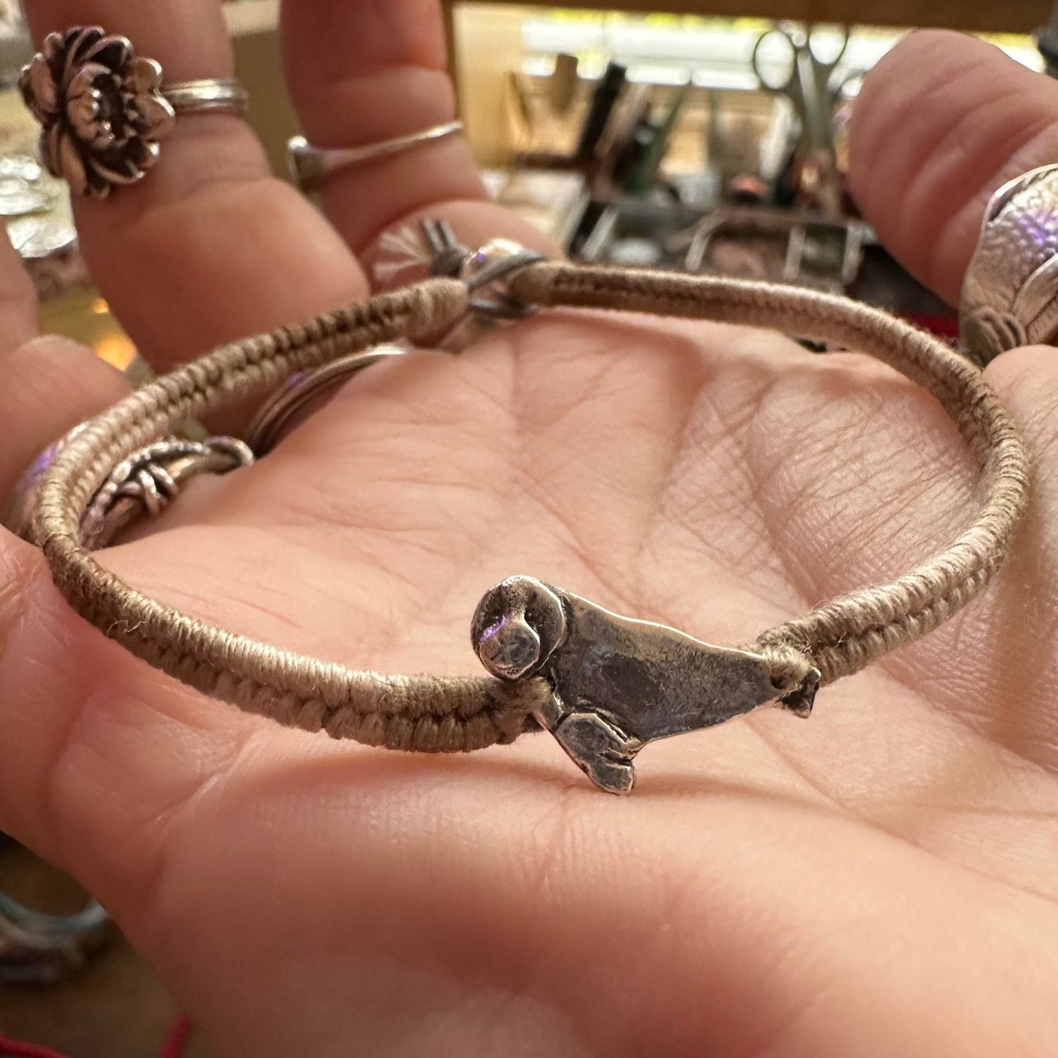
> the camera and the braided beige cord bracelet less than 200 mm apart?
Yep
> Of pixel (45, 97) and the sterling silver seal charm @ (617, 675), which is a longer way from the camera? Answer in a sentence.
From the camera's viewpoint, the farther of pixel (45, 97) and the sterling silver seal charm @ (617, 675) is pixel (45, 97).
> What's the depth to pixel (327, 862)? Give it in mm. Answer in a sentence.
Relative to the camera, pixel (327, 862) sits at a depth of 92 mm.
> How far back from the lens is pixel (184, 829)? Give it in mm. Answer in a sentence.
Measured from the camera, pixel (184, 829) is 96 mm away.
> camera to pixel (843, 457) distance pls
Give it in mm. Answer in a sentence.
The camera is separated from pixel (843, 457) by 122 mm.
> How far apart, point to point, are pixel (843, 457) and the sterling silver seal charm @ (617, 675)? Give it in mm. Answer in a sentence.
Measured in 3D, the distance from pixel (843, 457) to the sterling silver seal charm @ (617, 675) is 37 mm.
